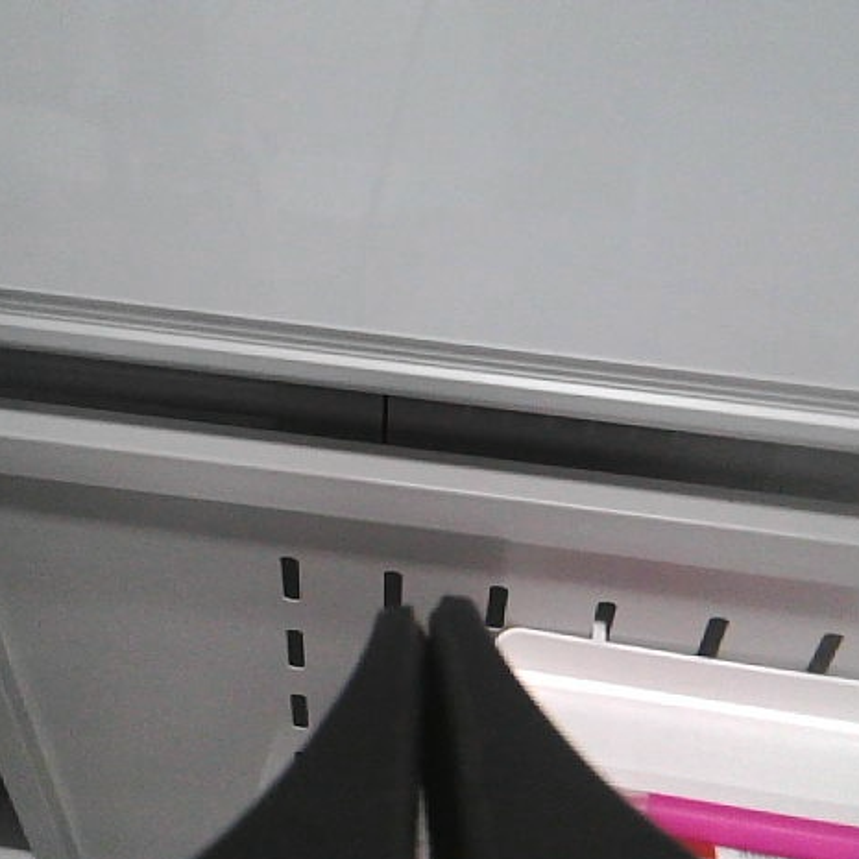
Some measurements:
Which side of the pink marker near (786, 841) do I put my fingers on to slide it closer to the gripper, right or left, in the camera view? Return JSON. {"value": "right"}
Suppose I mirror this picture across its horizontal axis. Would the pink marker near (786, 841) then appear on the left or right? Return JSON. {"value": "right"}
